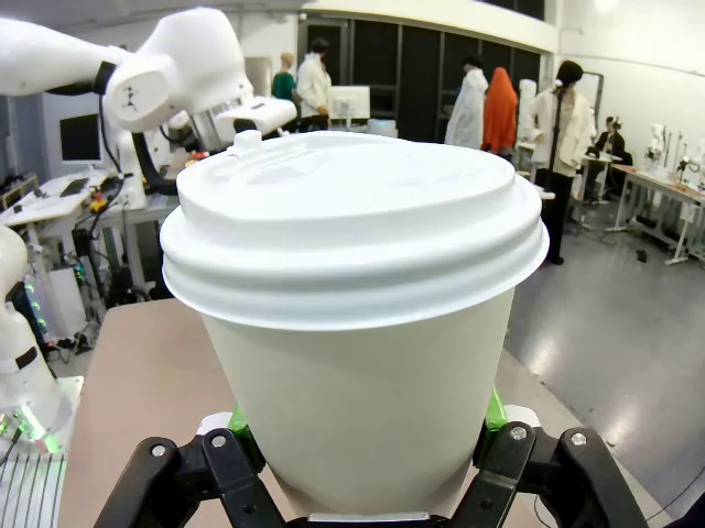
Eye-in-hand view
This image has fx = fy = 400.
pixel (148,54) camera distance: 0.36 metres
pixel (394,26) distance from lens: 5.26 metres
pixel (650,464) z-depth: 1.28 metres
depth to pixel (687,248): 3.32 metres
